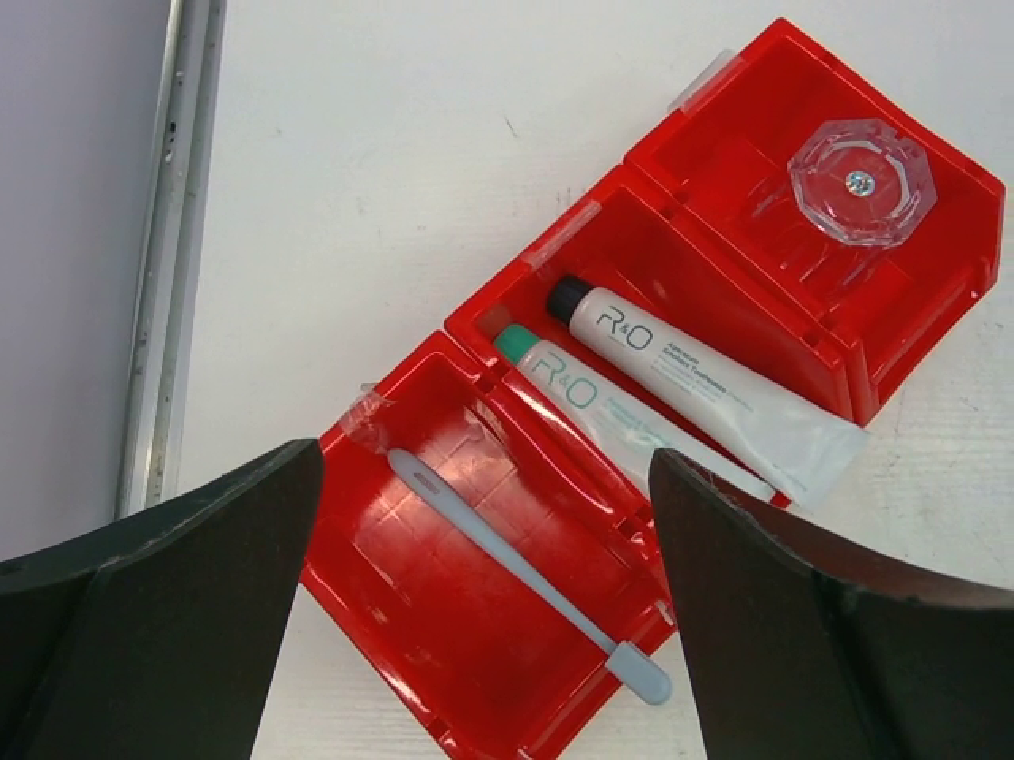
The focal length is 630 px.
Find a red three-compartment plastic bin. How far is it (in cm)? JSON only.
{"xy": [501, 680], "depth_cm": 31.8}
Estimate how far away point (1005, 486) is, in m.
0.341
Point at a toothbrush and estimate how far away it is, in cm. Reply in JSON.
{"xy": [628, 664], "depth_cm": 26.6}
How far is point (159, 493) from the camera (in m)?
0.370
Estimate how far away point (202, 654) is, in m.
0.094
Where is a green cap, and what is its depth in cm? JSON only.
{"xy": [515, 341], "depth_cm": 32.9}
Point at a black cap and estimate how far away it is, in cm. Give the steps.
Pixel: (572, 288)
Endpoints: (555, 315), (579, 278)
Size in pixels = sqrt((579 - 555)^2 + (315 - 278)^2) = 44 px
True size ≈ 2.4 cm
Distance from the camera = focal length * true size / size in pixels = 630 * 2.4 / 44 = 34.4 cm
